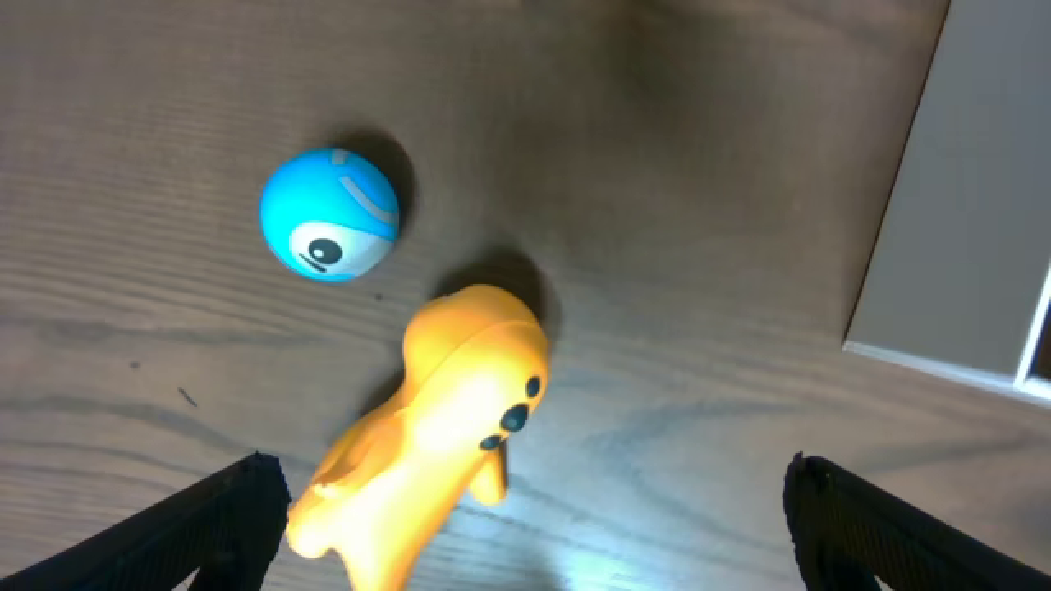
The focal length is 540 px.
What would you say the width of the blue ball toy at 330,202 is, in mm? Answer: 57
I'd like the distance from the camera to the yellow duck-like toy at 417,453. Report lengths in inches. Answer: 8.2
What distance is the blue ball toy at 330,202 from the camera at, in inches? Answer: 8.5
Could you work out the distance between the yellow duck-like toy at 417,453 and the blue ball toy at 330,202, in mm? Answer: 107
